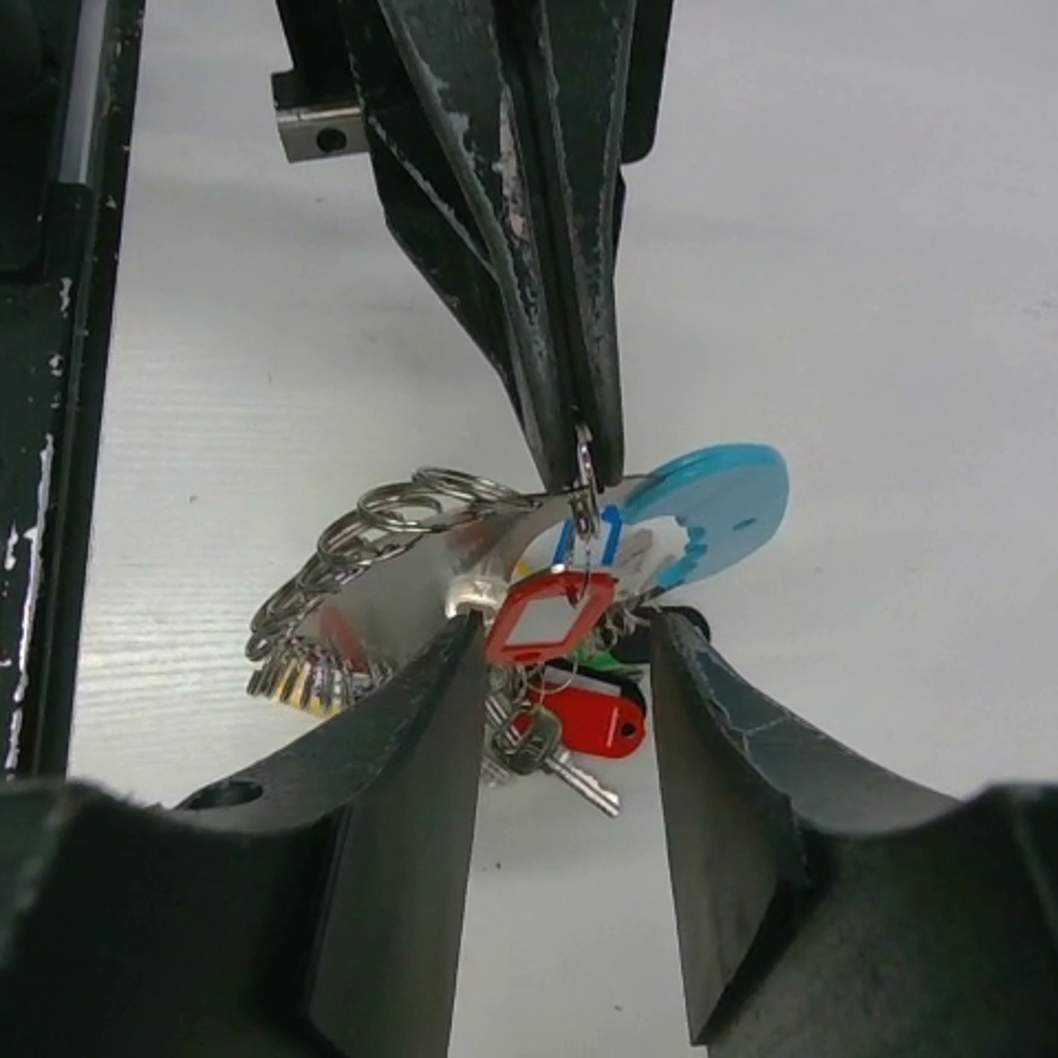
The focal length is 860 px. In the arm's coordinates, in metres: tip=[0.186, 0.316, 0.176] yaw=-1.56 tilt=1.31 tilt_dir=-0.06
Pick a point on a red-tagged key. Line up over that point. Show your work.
Red-tagged key: at (602, 706)
Going straight down, the gripper lands at: (535, 668)
Offset right in the picture ≈ 0.046 m
Offset up in the picture ≈ 0.018 m, ignoring height (the point only appears below the landing spot because of the viewpoint)
Picture right, in the arm's axes = (cos(yaw), sin(yaw)) = (cos(-1.56), sin(-1.56)) = (0.011, -1.000)
Picture up, in the arm's axes = (-sin(yaw), cos(yaw)) = (1.000, 0.011)
Move = offset right × picture right + offset up × picture up = 0.046 × (0.011, -1.000) + 0.018 × (1.000, 0.011) = (0.019, -0.046) m
Goal = tip + move = (0.186, 0.316) + (0.019, -0.046) = (0.205, 0.270) m
Distance to move = √(0.019² + (-0.046)²) = 0.050 m
Already lined up (within 0.02 m)? 0.050 ≥ 0.02, so no
